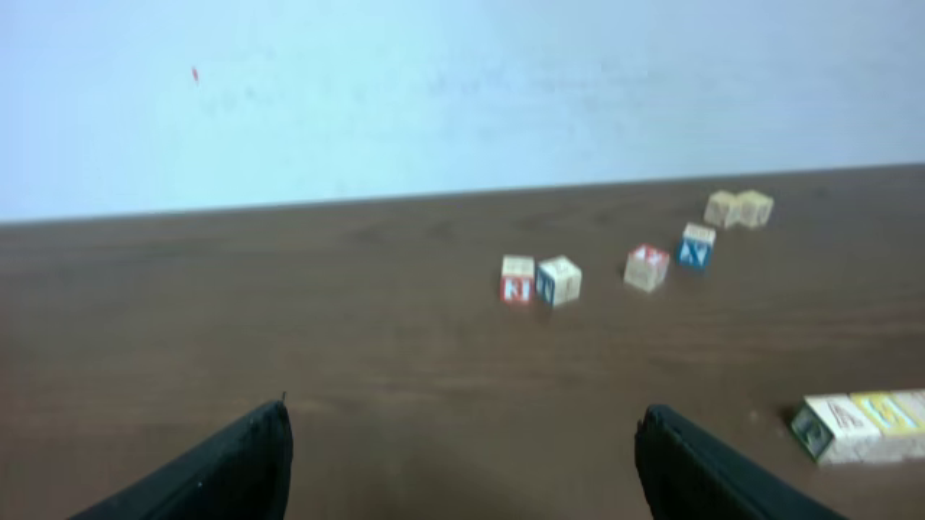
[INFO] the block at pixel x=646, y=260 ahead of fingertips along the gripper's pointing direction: 32.4cm
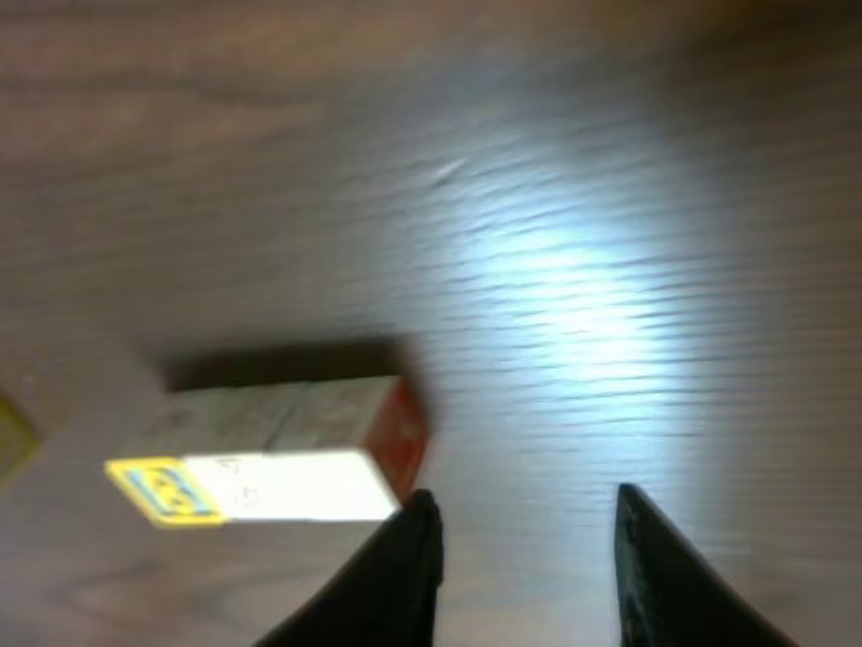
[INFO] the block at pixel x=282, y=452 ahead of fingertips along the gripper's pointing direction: 5.7cm
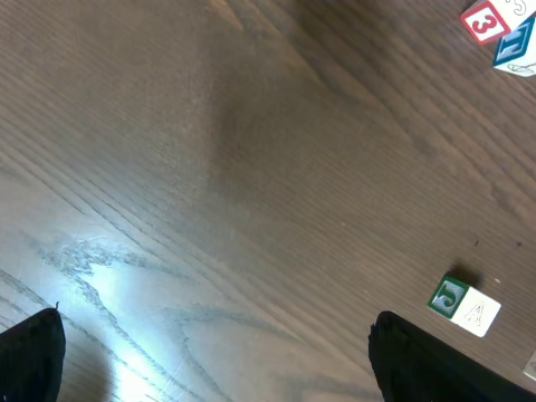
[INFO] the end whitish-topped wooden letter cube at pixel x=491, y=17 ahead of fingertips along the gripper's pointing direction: 22.5cm
